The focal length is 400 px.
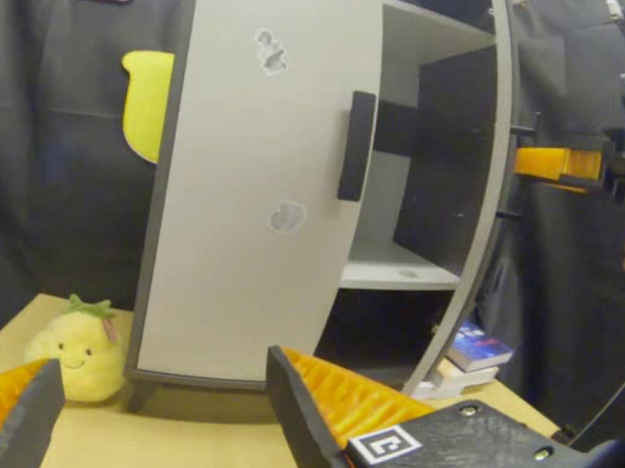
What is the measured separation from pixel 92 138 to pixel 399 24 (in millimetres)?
779

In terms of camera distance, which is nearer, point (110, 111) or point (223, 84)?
point (223, 84)

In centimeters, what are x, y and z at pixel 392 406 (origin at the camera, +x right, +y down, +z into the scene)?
(3.3, 6.5, 12.0)

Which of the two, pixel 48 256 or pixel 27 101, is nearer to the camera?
pixel 27 101

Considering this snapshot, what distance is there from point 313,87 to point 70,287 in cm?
90.8

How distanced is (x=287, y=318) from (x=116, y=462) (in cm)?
38.8

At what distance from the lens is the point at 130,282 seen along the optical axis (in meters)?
0.996

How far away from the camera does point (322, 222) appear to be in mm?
549

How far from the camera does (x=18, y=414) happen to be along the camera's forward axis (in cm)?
8.4

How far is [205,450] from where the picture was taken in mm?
590

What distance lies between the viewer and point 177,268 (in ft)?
1.657

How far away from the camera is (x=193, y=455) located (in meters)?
0.567

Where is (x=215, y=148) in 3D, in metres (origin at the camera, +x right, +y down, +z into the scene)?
(-0.119, -0.122, 0.466)

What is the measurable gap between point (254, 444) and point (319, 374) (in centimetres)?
64.2

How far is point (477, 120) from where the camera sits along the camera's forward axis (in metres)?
0.663

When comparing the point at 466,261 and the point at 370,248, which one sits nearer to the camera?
the point at 466,261

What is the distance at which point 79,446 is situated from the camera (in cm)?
48.2
